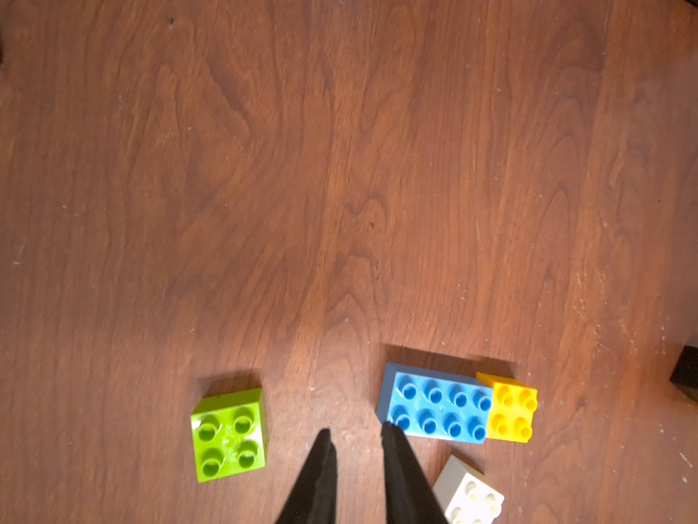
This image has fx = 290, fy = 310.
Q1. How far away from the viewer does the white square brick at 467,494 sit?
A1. around 16.4 cm

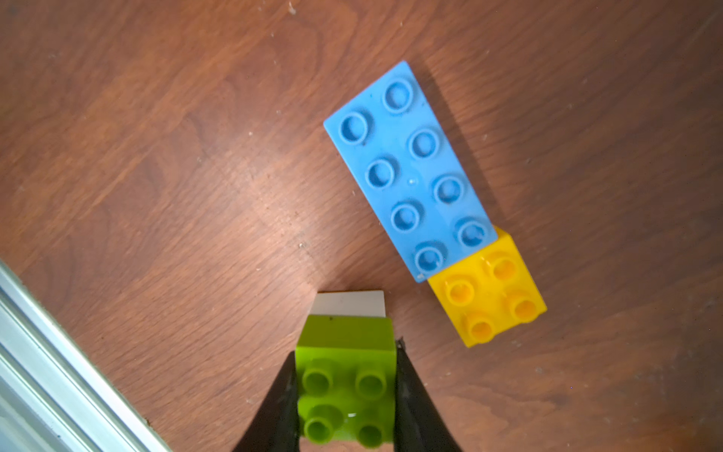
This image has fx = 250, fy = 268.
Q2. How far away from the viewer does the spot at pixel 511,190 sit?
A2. around 9.9 cm

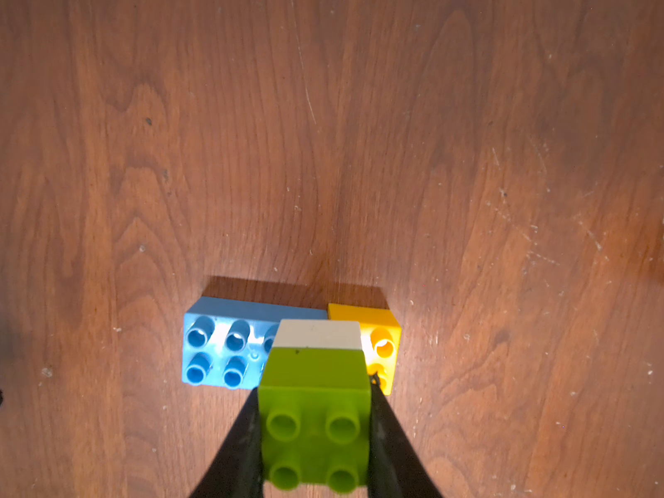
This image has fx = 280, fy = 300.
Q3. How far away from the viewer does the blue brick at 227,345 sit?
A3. around 11.8 cm

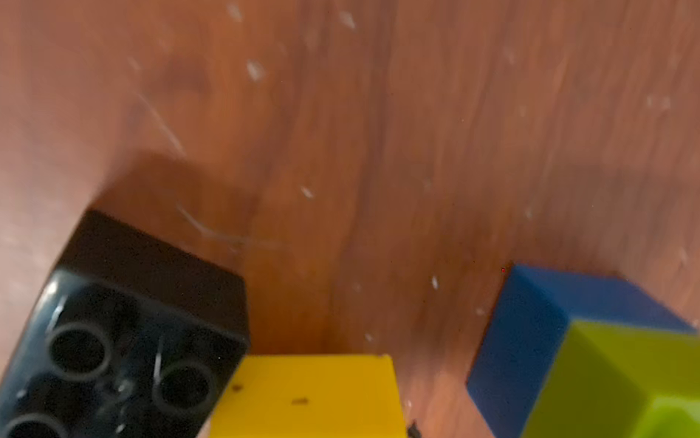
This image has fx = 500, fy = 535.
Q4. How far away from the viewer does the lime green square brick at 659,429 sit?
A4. around 8.0 cm

